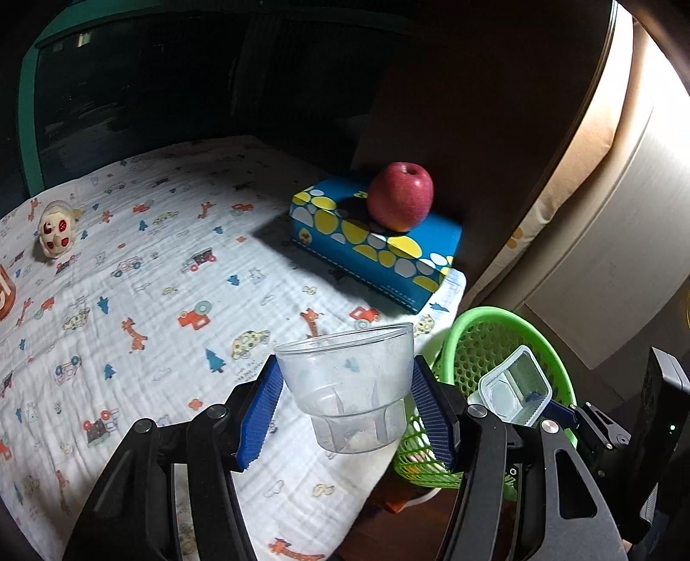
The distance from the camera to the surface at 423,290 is 12.9 inches.
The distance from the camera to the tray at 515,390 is 7.5 inches.
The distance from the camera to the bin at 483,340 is 14.6 inches.
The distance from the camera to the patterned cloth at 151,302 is 10.5 inches.
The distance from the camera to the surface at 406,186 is 11.0 inches.
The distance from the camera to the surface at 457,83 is 10.9 inches.
